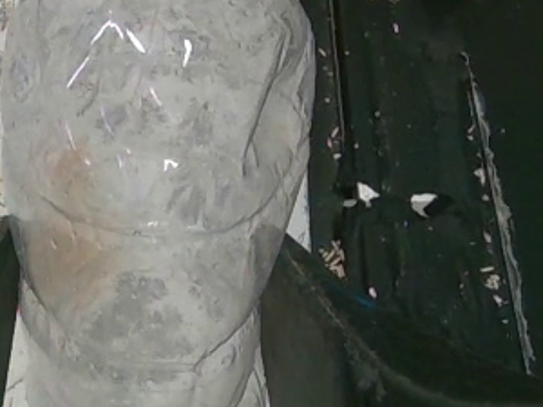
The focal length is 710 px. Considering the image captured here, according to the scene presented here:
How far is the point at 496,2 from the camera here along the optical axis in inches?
15.69

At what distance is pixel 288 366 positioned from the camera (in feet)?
0.381

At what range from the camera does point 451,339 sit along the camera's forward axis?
1.056 ft

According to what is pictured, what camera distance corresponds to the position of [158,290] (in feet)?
0.377

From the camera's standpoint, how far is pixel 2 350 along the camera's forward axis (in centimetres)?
12.7

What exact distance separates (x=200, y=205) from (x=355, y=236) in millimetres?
232

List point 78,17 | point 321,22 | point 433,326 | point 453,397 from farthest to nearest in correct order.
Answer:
point 321,22
point 433,326
point 78,17
point 453,397

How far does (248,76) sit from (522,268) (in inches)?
10.24

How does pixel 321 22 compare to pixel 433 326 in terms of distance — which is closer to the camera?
pixel 433 326

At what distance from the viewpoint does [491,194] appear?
351 millimetres

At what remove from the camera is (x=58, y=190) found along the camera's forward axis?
110 mm

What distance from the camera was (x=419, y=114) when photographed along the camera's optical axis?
364 mm

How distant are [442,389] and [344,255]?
0.261 meters

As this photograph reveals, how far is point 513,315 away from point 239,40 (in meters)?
0.257

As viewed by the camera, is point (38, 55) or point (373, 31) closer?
point (38, 55)

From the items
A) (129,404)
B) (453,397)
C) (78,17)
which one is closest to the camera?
(453,397)

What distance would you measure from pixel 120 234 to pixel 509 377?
0.189 ft

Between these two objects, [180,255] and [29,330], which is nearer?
[180,255]

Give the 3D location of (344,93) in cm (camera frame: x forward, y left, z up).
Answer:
(36.5, -3.6, 5.6)

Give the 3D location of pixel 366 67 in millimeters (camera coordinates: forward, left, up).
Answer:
(372, -47, 69)

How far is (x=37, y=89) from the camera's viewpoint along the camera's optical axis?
0.107m

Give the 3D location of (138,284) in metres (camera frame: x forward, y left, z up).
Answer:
(0.114, 0.022, -0.013)

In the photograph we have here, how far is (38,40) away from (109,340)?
0.170 ft
